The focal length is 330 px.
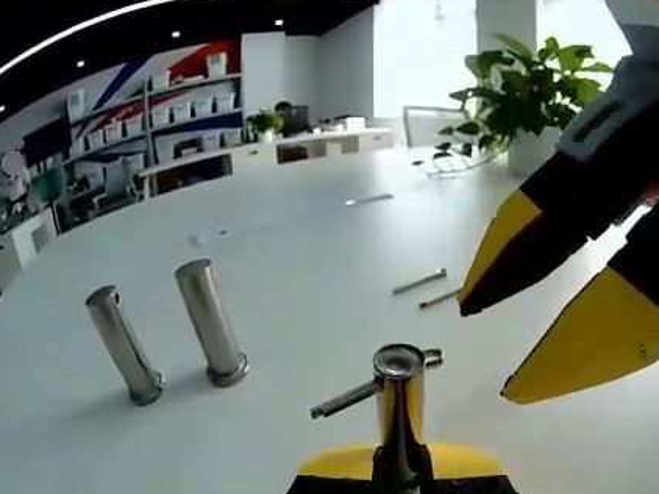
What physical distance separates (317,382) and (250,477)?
6.2cm

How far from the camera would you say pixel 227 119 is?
4.644 meters

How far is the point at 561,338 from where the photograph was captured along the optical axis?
6.6 centimetres

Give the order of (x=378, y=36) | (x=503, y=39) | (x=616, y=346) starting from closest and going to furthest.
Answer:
(x=616, y=346)
(x=503, y=39)
(x=378, y=36)

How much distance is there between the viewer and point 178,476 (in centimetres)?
11.0

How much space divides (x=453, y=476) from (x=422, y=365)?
0.033 m

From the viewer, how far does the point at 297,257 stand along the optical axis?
1.023ft

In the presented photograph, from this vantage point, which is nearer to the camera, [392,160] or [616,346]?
[616,346]

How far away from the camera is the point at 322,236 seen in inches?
14.07

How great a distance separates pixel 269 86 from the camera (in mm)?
4907

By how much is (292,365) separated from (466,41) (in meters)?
3.468

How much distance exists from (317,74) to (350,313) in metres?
5.912

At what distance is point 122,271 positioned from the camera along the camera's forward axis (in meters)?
0.352

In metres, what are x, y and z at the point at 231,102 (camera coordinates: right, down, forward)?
(-1.552, -2.219, 4.585)

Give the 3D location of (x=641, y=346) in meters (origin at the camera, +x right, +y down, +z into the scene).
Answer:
(0.072, 0.020, 0.049)

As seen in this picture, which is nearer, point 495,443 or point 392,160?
point 495,443

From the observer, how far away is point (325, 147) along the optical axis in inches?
137.98

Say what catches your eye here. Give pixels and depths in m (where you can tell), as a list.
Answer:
- metal pin [398,394]: 0.079 m
- cotter pin [344,397]
